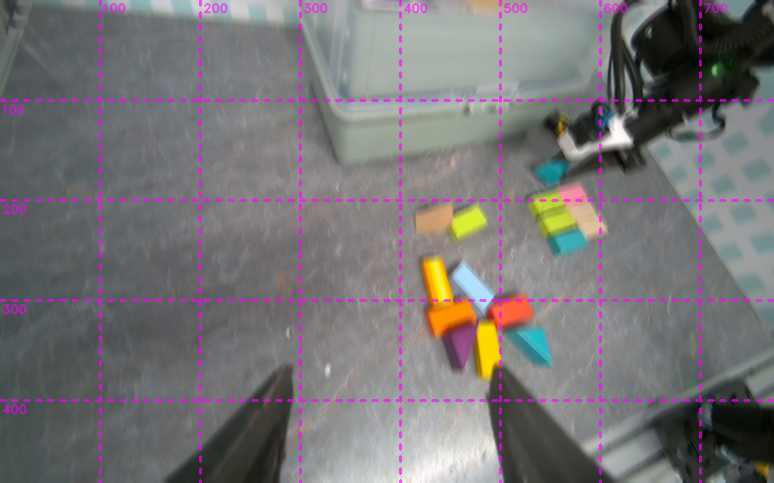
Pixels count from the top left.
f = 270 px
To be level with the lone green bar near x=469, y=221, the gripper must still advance 30.2 centimetres.
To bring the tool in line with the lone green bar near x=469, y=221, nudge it right.
